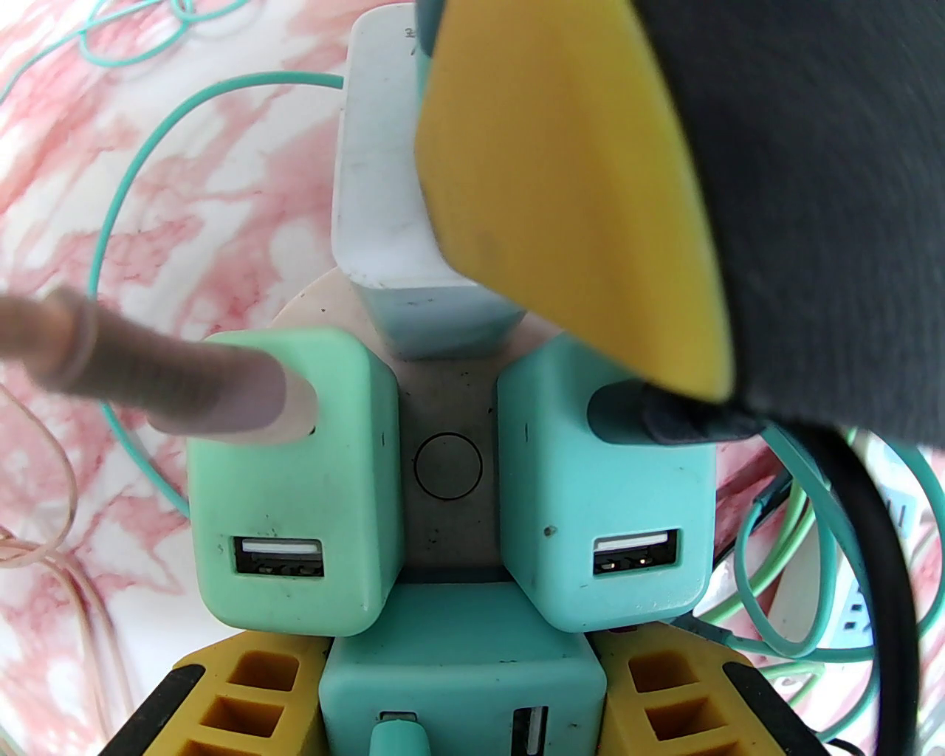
**First claim: the socket is not nearer the camera than the teal plug. Second claim: the teal plug is not nearer the camera than the socket. Which is accurate, the first claim or the second claim?**
the first claim

**If the photo were rotated 90 degrees clockwise, which would be further left: the teal plug or the socket?**
the teal plug

**Working up from the photo's lower edge, would the teal plug be met sooner than the socket?**
yes

